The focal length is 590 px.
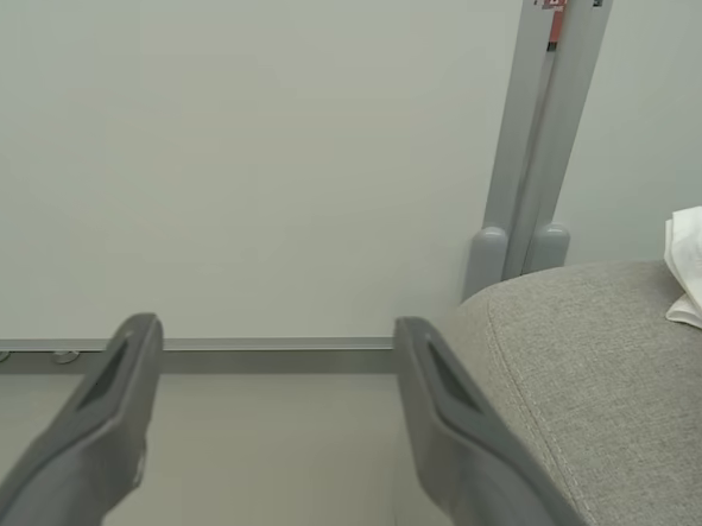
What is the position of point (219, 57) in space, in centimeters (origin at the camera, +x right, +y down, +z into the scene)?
(-13.2, -20.5, 59.1)

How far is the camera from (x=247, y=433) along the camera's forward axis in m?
0.727

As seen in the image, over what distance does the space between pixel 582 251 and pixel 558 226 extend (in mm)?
49

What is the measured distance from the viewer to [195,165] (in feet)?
2.106

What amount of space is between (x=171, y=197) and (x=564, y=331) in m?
0.459

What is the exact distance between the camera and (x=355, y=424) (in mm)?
756

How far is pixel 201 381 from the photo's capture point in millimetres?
811

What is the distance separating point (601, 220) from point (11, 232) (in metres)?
0.693

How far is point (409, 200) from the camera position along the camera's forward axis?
685mm

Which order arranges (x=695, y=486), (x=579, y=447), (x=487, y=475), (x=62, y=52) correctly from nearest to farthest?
(x=487, y=475)
(x=695, y=486)
(x=579, y=447)
(x=62, y=52)

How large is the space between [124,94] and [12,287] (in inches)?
11.85

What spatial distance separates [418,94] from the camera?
629mm

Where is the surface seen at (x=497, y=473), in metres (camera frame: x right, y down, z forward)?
(0.018, 0.027, 0.074)

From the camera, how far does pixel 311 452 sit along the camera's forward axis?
709 millimetres

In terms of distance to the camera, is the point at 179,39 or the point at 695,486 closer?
the point at 695,486

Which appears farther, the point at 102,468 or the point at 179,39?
the point at 179,39

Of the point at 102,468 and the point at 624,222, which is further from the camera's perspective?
the point at 624,222

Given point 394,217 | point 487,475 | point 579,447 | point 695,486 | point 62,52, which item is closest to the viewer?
point 487,475

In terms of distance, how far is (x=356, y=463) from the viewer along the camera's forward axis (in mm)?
698

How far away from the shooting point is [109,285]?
27.67 inches

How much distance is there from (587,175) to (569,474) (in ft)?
1.563

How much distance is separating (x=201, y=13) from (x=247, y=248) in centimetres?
25.5

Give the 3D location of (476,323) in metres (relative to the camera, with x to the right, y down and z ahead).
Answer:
(0.084, 0.042, 0.407)
